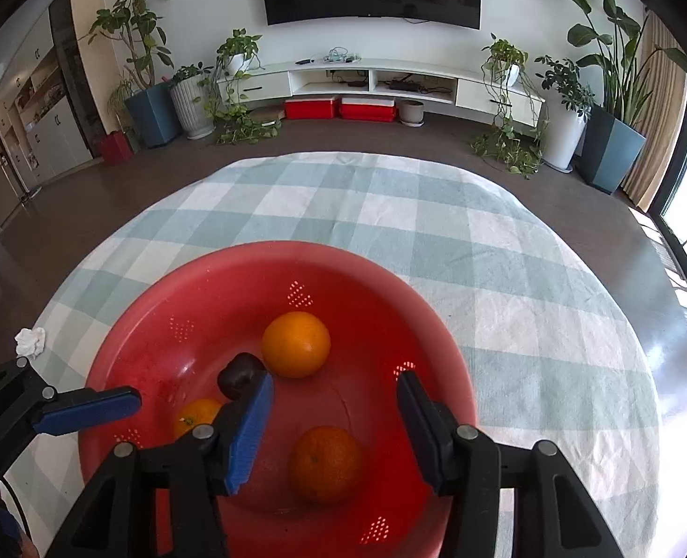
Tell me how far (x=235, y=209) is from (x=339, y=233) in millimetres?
122

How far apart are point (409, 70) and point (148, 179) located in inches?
68.53

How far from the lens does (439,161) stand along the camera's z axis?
4.367ft

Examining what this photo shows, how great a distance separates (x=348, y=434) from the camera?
4.74 inches

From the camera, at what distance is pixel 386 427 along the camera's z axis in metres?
0.136

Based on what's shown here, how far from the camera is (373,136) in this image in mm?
1538

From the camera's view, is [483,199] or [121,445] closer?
[121,445]

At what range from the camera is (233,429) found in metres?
0.075

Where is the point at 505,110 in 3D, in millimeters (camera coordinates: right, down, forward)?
(920, -979, 1238)

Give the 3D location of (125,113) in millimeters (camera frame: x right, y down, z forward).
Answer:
(-1934, -1576, 1715)

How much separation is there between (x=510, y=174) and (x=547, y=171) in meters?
0.381

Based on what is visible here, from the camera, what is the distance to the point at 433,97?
4.632 feet

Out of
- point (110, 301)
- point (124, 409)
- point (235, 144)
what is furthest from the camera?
point (235, 144)

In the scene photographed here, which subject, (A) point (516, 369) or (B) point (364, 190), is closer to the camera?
(A) point (516, 369)

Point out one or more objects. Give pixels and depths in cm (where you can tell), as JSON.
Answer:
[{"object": "red perforated bowl", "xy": [426, 335], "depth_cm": 12.5}, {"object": "crumpled white tissue", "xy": [30, 342]}, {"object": "dark plum", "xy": [239, 377], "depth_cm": 14.6}]

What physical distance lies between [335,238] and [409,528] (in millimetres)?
219

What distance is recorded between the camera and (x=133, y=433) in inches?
4.43

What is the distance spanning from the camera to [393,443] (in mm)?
126
